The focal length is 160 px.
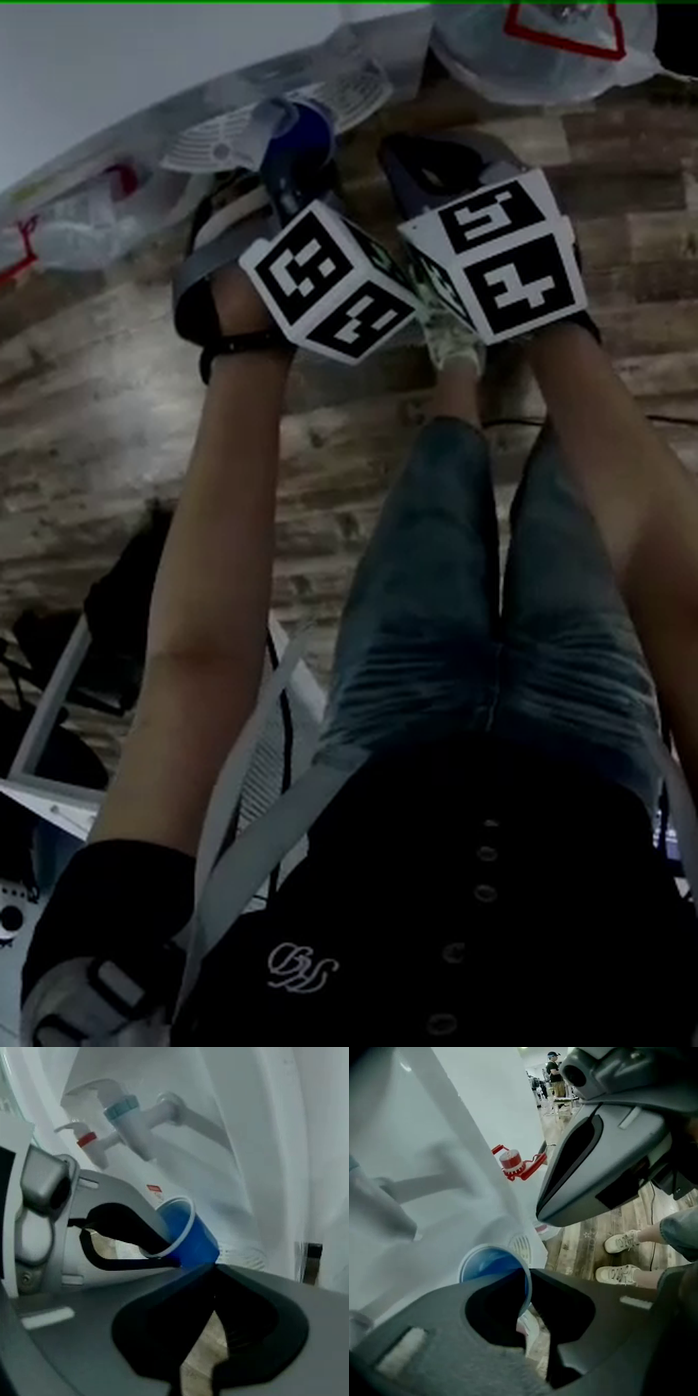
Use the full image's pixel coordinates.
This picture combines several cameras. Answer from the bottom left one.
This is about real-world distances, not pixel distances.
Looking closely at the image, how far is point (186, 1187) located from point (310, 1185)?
33.9 centimetres

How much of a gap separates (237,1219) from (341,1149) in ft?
0.955

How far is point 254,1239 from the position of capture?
178mm

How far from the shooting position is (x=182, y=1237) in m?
0.139

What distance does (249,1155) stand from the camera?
7.9 centimetres

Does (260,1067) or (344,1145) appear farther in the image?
(344,1145)

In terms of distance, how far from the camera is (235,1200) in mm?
154

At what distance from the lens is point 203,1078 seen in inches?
3.15

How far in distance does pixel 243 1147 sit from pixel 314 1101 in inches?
11.11

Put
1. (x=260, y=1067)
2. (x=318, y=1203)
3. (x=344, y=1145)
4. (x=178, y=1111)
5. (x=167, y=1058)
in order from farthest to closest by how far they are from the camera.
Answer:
1. (x=318, y=1203)
2. (x=344, y=1145)
3. (x=178, y=1111)
4. (x=167, y=1058)
5. (x=260, y=1067)

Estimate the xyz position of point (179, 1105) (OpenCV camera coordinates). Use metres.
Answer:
(0.000, -0.093, 0.110)

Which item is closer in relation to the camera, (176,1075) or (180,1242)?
(176,1075)

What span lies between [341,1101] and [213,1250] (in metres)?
0.337

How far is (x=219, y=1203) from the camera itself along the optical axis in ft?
0.572

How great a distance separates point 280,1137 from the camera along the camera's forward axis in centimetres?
6.2

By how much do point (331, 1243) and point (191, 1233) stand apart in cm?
27.2

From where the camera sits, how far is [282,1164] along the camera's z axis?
71mm

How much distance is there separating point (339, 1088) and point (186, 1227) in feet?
1.117

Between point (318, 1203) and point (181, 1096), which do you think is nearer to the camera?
point (181, 1096)

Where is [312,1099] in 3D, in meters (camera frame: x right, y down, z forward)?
(0.242, -0.215, 0.164)

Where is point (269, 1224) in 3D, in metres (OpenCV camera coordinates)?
(0.074, 0.005, 0.114)

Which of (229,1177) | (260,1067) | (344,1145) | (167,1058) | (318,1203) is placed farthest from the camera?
(318,1203)

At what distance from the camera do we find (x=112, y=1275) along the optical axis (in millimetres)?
116
